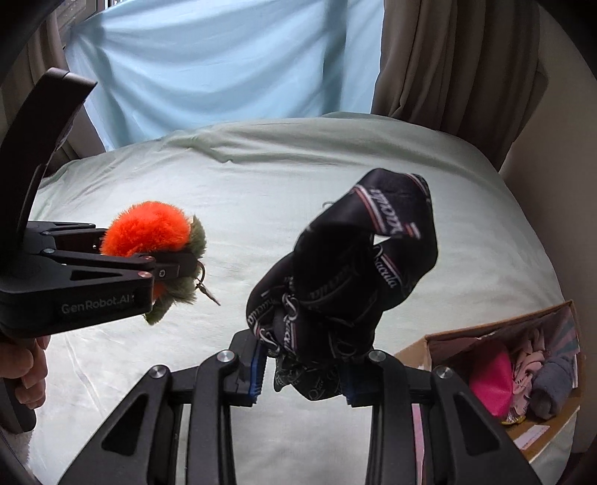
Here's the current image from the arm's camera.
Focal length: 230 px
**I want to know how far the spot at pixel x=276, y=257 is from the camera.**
31.2 cm

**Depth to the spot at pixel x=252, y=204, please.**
37.0 cm

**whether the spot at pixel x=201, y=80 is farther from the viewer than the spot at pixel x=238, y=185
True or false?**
true

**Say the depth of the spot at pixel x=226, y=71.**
57.8 cm

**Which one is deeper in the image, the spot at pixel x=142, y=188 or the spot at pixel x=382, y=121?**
the spot at pixel x=382, y=121

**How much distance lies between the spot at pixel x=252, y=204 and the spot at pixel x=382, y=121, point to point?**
39.3 cm

